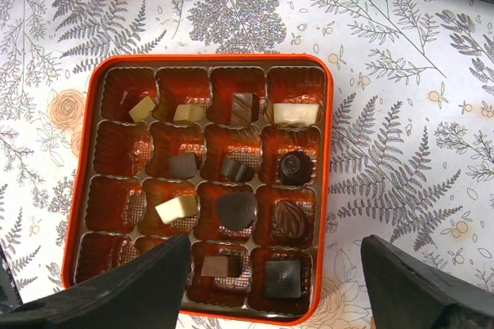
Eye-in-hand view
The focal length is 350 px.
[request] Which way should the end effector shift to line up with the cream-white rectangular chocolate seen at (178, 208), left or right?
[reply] left
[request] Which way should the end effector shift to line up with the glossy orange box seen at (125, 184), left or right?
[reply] left
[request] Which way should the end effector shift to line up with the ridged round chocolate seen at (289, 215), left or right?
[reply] right
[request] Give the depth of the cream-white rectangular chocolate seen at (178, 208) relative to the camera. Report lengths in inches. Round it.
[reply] 11 inches
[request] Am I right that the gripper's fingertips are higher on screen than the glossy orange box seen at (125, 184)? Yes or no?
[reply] no
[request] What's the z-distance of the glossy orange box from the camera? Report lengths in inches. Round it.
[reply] 11 inches
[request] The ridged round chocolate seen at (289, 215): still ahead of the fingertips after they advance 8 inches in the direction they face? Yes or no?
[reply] no
